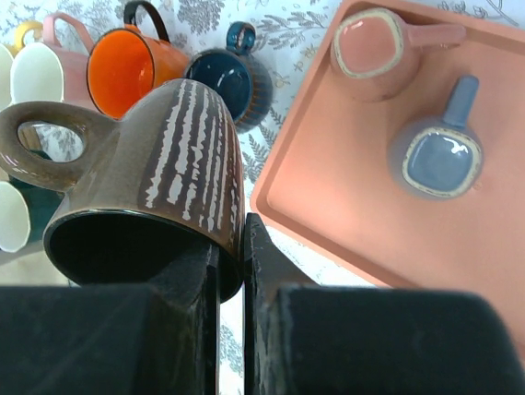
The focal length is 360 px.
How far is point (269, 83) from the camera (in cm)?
35.0
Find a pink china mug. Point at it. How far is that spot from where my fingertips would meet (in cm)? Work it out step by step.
Where the fingertips would meet: pixel (230, 224), depth ≈ 14.9 cm
Pink china mug: pixel (48, 72), depth ≈ 40.2 cm
Forward = object depth − fingertip depth = 40.2 − 14.9 = 25.3 cm
Right of the fingertips ≈ -20.8 cm
Down from the fingertips ≈ -13.7 cm
Total distance = √(forward² + right² + down²) = √(25.3² + (-20.8)² + (-13.7)²) = 35.5 cm
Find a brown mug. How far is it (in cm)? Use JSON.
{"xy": [152, 187], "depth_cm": 10.4}
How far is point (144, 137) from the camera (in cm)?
11.8
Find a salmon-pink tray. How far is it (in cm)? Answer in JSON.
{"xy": [326, 191], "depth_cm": 35.3}
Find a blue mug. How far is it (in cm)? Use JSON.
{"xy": [229, 71], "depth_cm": 38.6}
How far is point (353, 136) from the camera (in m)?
0.337
